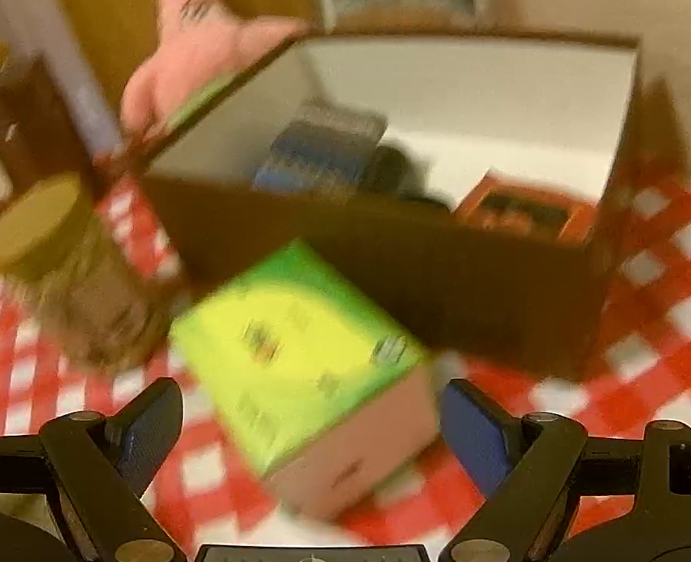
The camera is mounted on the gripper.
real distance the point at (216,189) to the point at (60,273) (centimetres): 13
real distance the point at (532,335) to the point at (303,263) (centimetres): 14
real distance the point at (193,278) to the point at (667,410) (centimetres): 39
